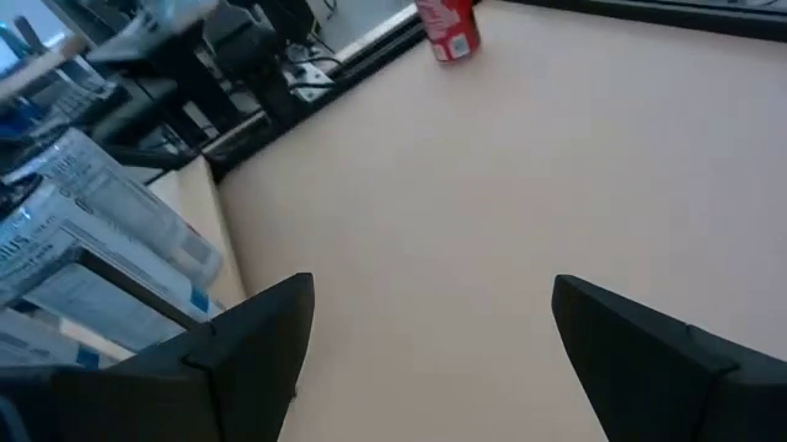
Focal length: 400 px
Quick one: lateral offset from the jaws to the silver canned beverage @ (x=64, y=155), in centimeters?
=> Left 22.9 cm.
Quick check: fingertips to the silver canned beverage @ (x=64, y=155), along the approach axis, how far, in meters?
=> 0.161 m.
